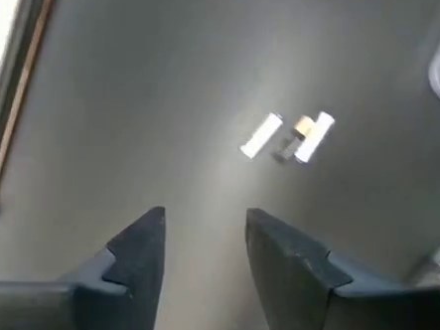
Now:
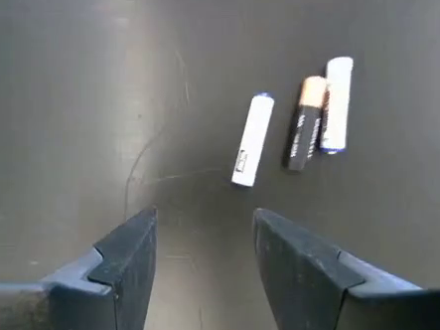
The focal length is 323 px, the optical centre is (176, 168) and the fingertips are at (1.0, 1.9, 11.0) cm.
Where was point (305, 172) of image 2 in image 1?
[287, 163]
